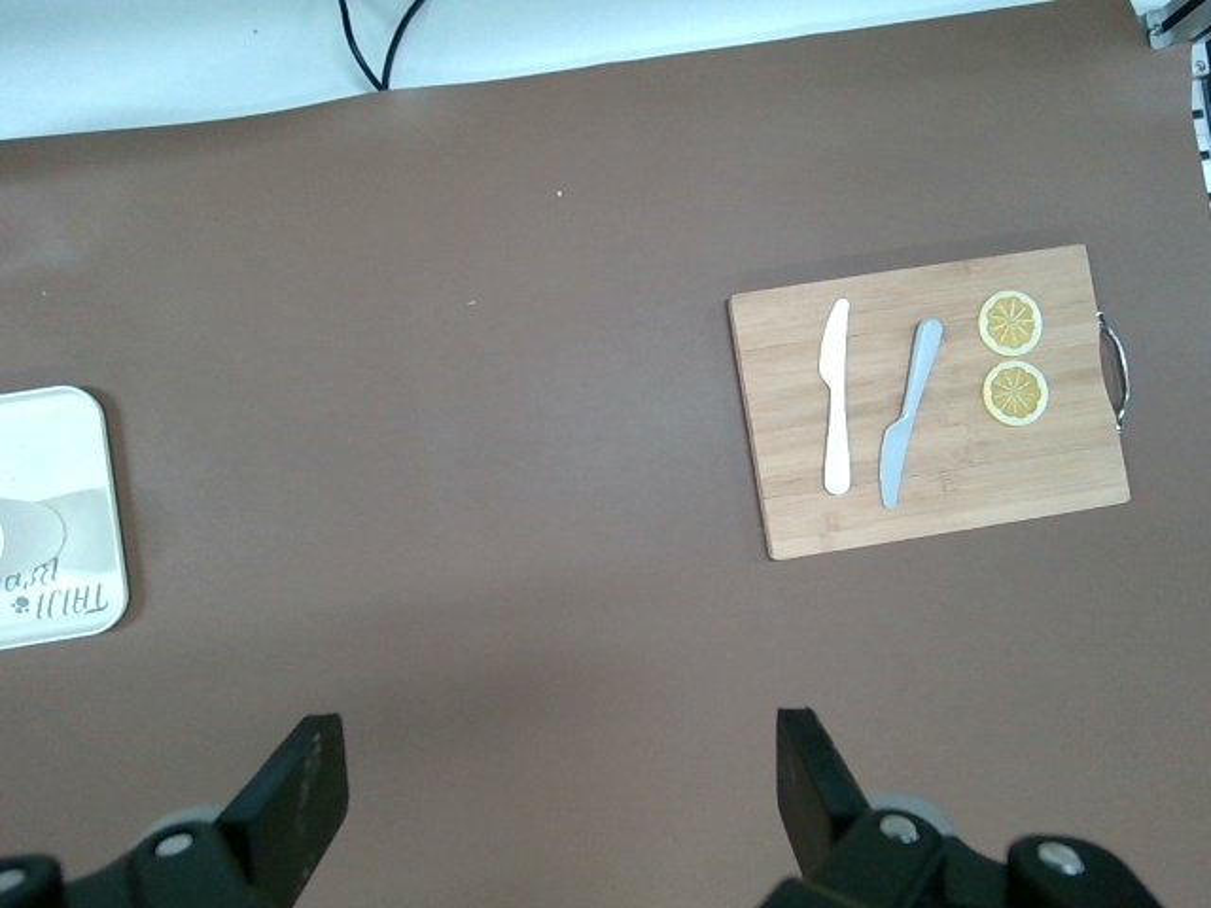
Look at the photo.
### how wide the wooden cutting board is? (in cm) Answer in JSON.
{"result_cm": 32}

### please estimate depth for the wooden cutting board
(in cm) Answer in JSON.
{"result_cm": 65}

